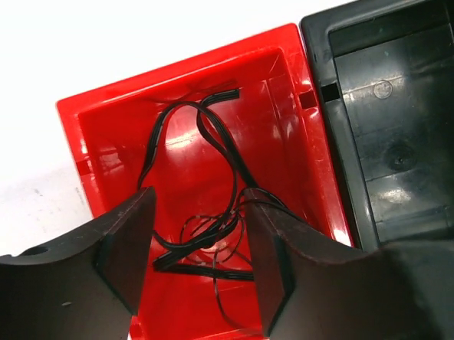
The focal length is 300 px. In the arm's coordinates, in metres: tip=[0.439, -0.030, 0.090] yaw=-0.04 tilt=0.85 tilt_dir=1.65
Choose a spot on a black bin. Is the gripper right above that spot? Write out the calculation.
Black bin: at (379, 49)
Going straight down, the gripper lands at: (215, 179)
Error right in the picture ≈ 0.109 m
Error up in the picture ≈ 0.085 m
Picture right, in the arm's axes = (cos(yaw), sin(yaw)) = (cos(-0.04), sin(-0.04)) = (0.999, -0.040)
Picture up, in the arm's axes = (-sin(yaw), cos(yaw)) = (0.040, 0.999)
Move = error right · picture right + error up · picture up = 0.109 · (0.999, -0.040) + 0.085 · (0.040, 0.999) = (0.112, 0.081) m
Target = tip + move = (0.439, -0.030) + (0.112, 0.081) = (0.551, 0.051) m
Distance to move = √(0.112² + 0.081²) = 0.138 m
Lined up (within 0.02 m)? 0.138 ≥ 0.02, so no
